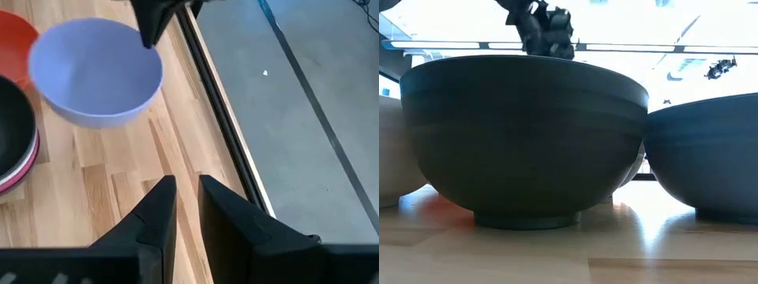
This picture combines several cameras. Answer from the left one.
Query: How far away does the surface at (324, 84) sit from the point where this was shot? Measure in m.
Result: 2.25 m.
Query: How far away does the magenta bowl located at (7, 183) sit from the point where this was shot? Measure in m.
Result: 0.33 m.
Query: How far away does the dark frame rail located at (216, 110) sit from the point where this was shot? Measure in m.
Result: 0.60 m.
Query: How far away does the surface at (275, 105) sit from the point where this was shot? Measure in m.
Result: 1.99 m.
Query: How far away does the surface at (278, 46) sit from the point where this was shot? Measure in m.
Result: 2.25 m.
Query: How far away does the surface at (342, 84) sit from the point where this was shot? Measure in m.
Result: 2.33 m.
